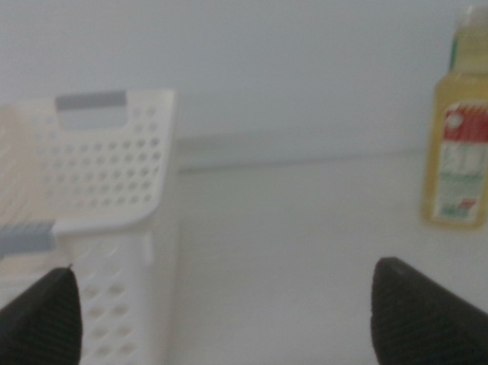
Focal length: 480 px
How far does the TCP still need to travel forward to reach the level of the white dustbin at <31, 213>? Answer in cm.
36.7 cm
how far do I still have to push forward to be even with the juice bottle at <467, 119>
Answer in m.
0.316 m
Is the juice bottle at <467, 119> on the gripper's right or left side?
right
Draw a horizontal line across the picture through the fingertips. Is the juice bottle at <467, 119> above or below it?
above
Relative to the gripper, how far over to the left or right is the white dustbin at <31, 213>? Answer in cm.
left: 19.6 cm
